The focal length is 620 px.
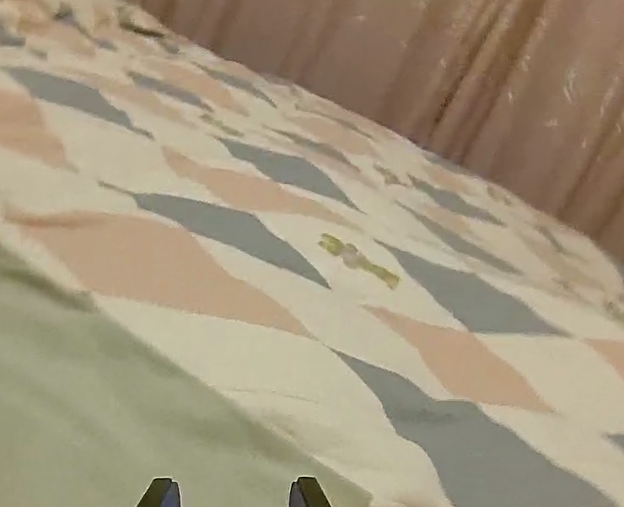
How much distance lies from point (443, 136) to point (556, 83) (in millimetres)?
427

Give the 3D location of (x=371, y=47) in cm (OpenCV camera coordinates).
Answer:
(20.0, -66.5, 195.2)

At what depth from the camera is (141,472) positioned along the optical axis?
22.3 centimetres

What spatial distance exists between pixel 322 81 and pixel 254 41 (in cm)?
25.6

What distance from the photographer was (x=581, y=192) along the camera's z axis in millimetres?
2010

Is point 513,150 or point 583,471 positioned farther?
point 513,150

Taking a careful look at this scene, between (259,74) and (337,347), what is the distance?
1145mm

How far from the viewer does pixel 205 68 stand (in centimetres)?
118.5

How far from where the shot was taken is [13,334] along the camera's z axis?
0.256 metres

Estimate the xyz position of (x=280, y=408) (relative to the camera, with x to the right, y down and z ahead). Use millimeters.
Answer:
(-15, 74, 293)

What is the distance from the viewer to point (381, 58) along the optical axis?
1.960m

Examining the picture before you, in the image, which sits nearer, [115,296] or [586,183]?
[115,296]

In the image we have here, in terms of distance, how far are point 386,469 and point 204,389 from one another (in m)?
0.097

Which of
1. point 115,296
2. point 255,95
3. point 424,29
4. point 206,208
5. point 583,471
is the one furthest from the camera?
point 424,29

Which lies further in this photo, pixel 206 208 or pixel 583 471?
pixel 206 208

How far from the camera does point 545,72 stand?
1903mm

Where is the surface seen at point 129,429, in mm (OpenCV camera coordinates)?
(-74, 71, 240)

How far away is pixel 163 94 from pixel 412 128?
1.293m

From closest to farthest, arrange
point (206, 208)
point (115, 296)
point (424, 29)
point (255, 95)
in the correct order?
1. point (115, 296)
2. point (206, 208)
3. point (255, 95)
4. point (424, 29)

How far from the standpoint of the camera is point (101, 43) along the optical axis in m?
1.000

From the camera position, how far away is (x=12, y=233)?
13.14 inches

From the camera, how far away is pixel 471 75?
1.946 metres

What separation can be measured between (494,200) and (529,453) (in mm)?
997
